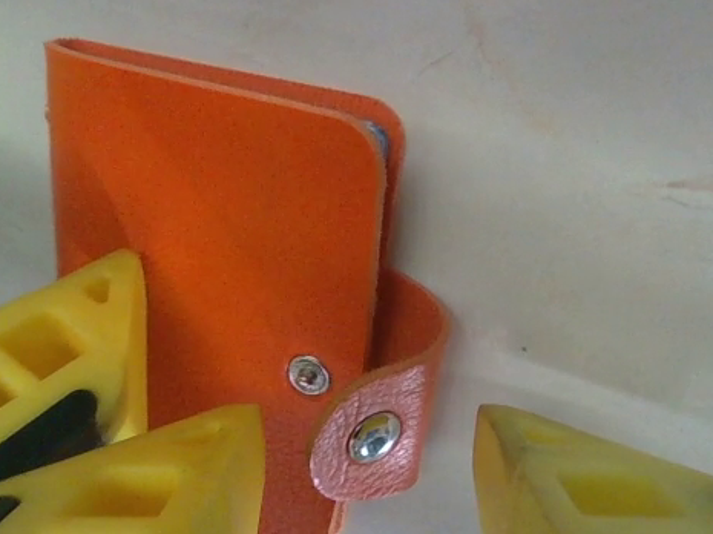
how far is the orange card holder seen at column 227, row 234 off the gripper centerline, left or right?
Approximately 1.0 inches to the left.

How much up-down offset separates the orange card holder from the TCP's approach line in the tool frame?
Moving 0.9 inches up aligns it.

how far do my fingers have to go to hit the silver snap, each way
Travel 0.0 inches to the right, 0.2 inches down and 0.2 inches forward.

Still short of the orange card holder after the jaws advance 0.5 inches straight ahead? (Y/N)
Y.

